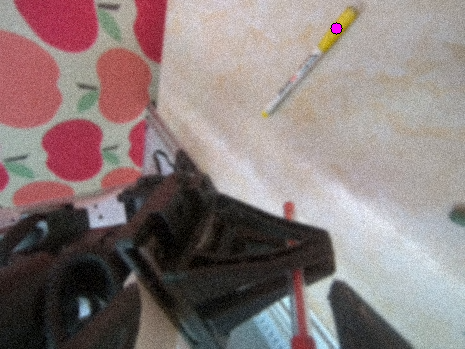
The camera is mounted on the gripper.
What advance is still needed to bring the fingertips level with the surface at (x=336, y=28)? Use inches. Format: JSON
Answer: {"value_in": 7.3}
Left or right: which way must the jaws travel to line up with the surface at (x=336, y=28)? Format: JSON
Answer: {"value": "right"}
